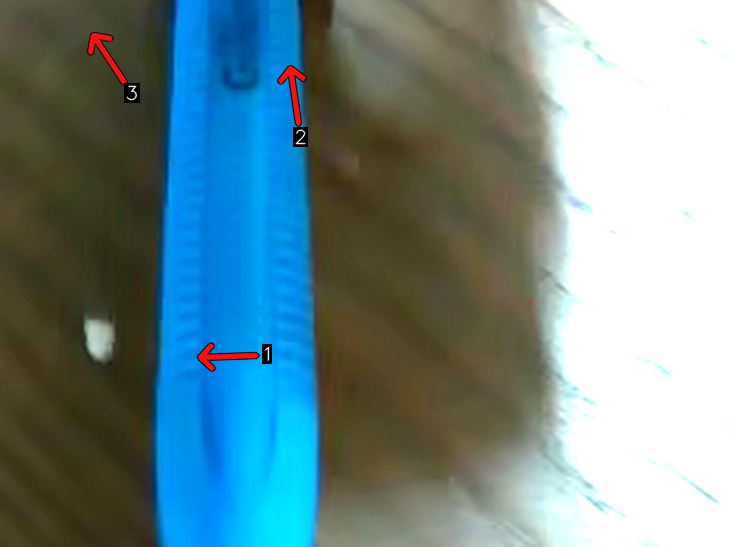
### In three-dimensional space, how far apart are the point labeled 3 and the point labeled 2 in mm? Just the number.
24

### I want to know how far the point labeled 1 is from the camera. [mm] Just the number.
65

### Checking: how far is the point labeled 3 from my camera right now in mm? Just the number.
88

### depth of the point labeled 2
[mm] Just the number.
77

